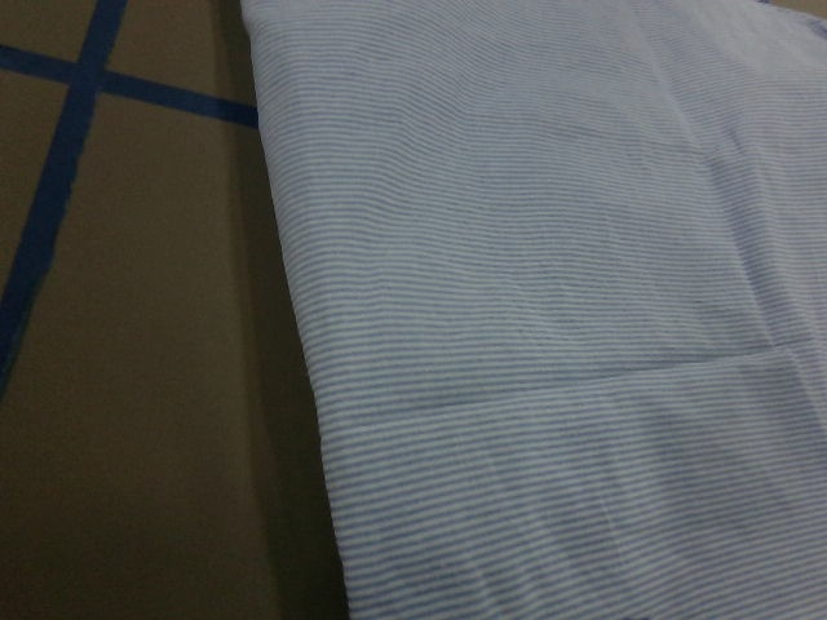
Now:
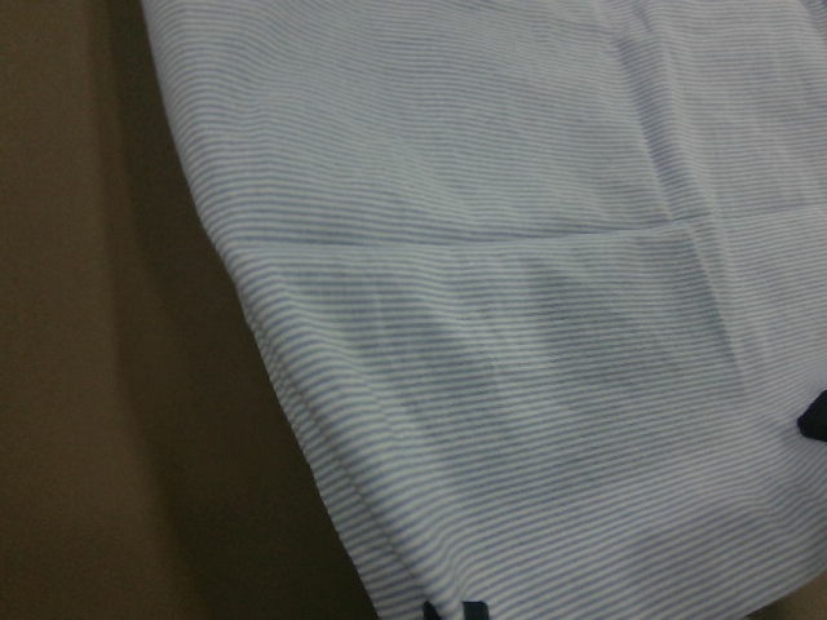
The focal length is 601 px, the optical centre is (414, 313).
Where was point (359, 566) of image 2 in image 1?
out of view
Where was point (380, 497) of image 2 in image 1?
out of view
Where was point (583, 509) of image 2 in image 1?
out of view
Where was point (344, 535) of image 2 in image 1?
out of view
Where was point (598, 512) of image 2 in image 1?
out of view
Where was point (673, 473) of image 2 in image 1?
out of view
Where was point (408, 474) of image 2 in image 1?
out of view
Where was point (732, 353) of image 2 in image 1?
out of view
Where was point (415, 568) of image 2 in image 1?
out of view
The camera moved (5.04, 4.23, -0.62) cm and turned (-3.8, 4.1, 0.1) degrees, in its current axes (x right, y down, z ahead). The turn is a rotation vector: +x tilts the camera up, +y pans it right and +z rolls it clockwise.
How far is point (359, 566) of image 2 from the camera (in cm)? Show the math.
In image 1: out of view, so can't triangulate
Depth ~ 16.8 cm
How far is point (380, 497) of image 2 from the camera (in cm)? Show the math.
In image 1: out of view, so can't triangulate
Depth ~ 16.0 cm
